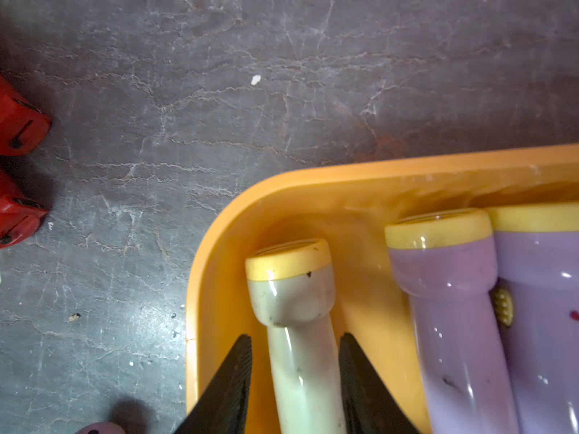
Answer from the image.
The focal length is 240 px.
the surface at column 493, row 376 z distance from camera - 0.105 meters.
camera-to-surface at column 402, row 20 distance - 0.154 meters.
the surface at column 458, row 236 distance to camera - 0.101 meters.
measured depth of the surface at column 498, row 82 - 0.145 meters.
